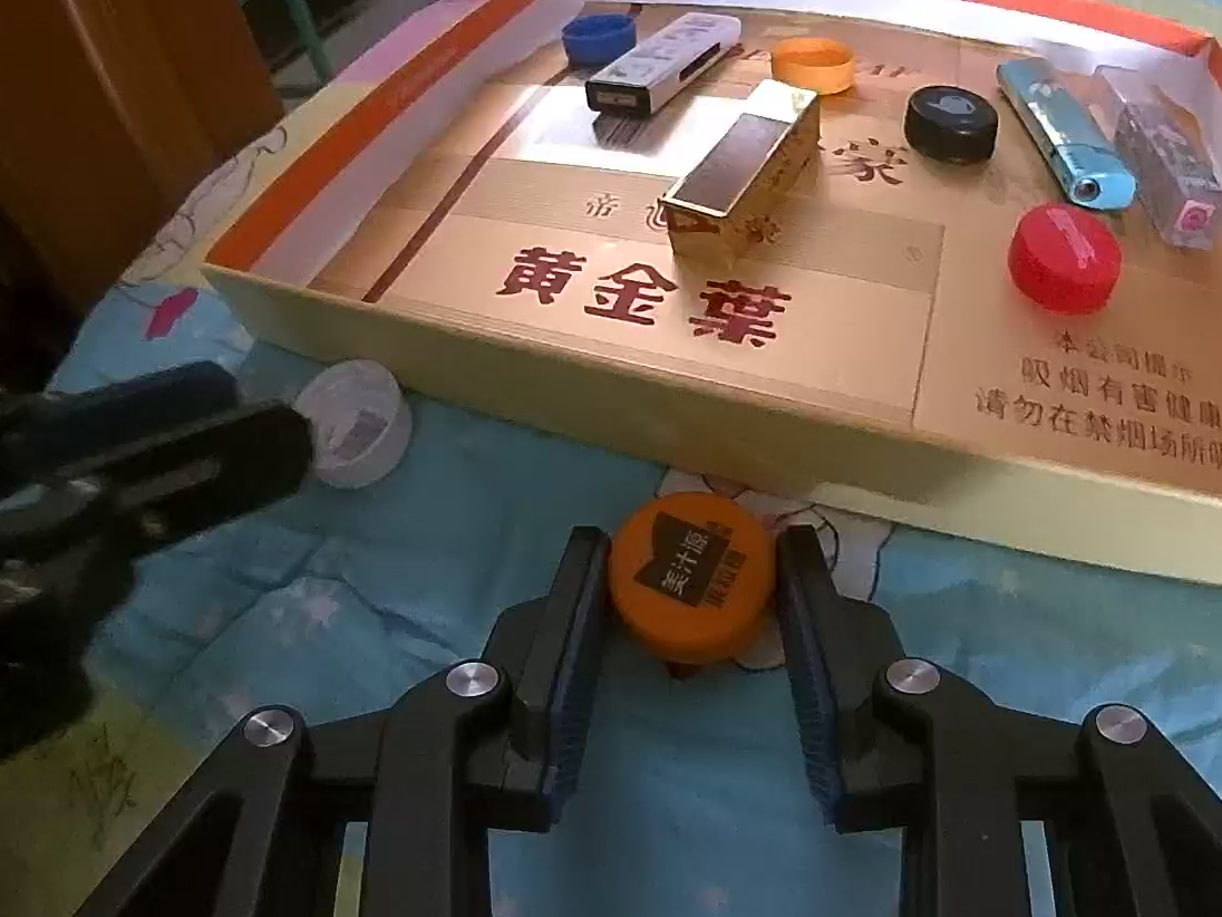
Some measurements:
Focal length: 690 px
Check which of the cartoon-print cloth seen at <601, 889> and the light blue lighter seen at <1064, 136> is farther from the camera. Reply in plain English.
Looking at the cartoon-print cloth seen at <601, 889> and the light blue lighter seen at <1064, 136>, the one further back is the light blue lighter.

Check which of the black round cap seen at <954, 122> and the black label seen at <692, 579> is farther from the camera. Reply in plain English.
Looking at the black round cap seen at <954, 122> and the black label seen at <692, 579>, the one further back is the black round cap.

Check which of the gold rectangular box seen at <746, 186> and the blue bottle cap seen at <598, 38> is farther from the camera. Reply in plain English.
Looking at the gold rectangular box seen at <746, 186> and the blue bottle cap seen at <598, 38>, the one further back is the blue bottle cap.

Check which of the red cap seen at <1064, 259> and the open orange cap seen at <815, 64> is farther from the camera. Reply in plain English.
Looking at the red cap seen at <1064, 259> and the open orange cap seen at <815, 64>, the one further back is the open orange cap.

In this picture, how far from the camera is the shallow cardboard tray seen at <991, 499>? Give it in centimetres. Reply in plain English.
In camera coordinates, the shallow cardboard tray seen at <991, 499> has a depth of 10.9 centimetres.

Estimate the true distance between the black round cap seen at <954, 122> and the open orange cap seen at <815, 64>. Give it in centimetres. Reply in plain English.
The distance separating the black round cap seen at <954, 122> and the open orange cap seen at <815, 64> is roughly 5.8 centimetres.

